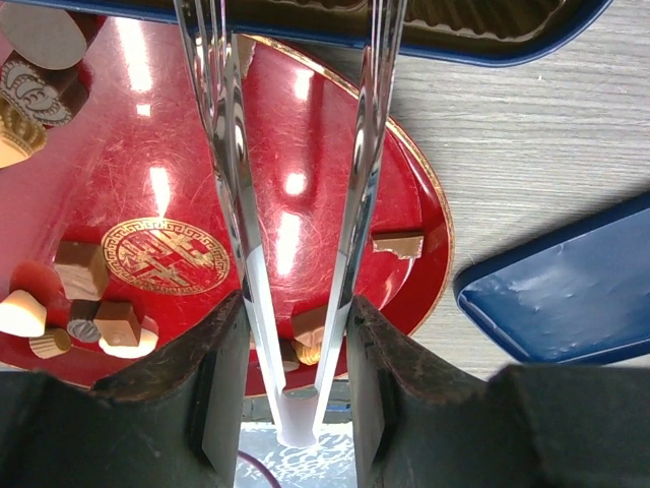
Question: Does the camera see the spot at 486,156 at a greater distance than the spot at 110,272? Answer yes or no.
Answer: No.

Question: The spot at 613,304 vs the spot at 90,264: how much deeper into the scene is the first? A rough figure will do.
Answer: It's 81 mm deeper.

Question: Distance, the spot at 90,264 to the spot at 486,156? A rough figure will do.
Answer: About 204 mm, straight-line.

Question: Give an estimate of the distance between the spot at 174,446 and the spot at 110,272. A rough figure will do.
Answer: It's about 217 mm.

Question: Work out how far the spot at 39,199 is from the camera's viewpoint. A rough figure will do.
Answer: 203 mm, roughly.

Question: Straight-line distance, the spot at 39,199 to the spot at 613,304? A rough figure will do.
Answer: It comes to 353 mm.

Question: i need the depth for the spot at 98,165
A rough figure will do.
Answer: That's 190 mm.

